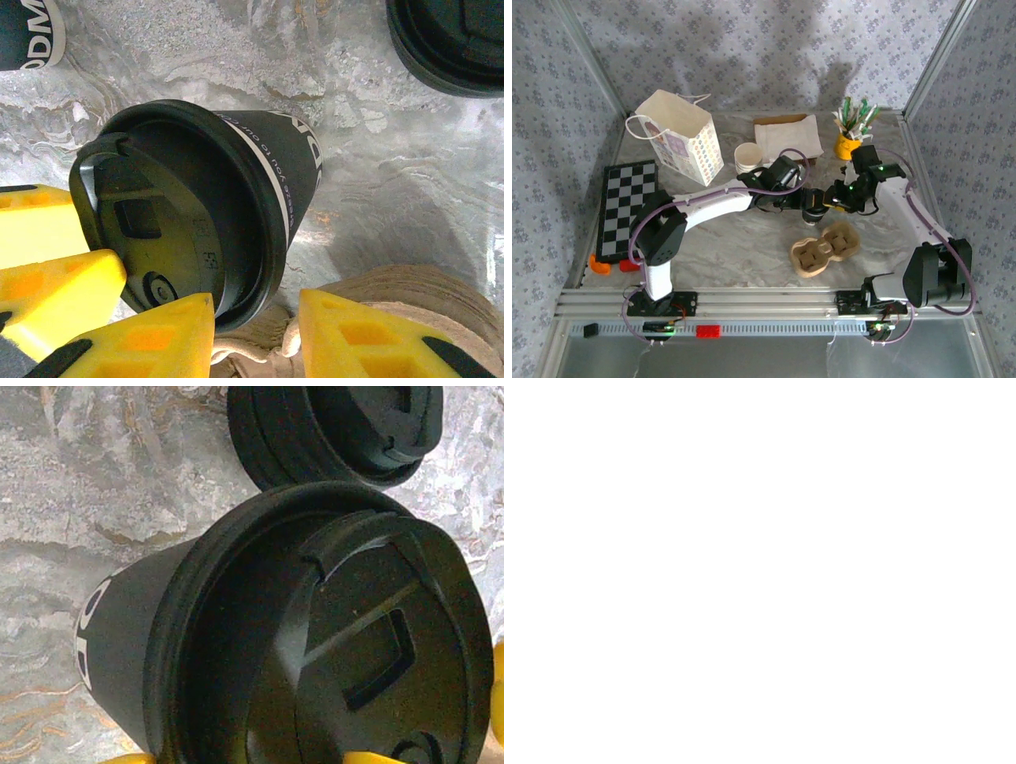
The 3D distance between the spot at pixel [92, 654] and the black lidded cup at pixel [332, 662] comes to 0.079 m.
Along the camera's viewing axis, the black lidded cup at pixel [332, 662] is 0.092 m out.
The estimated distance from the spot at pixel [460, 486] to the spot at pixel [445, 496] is 0.019 m.
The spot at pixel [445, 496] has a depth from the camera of 0.326 m.
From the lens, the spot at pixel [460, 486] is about 0.336 m away.
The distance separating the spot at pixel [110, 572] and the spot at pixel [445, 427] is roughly 0.250 m.
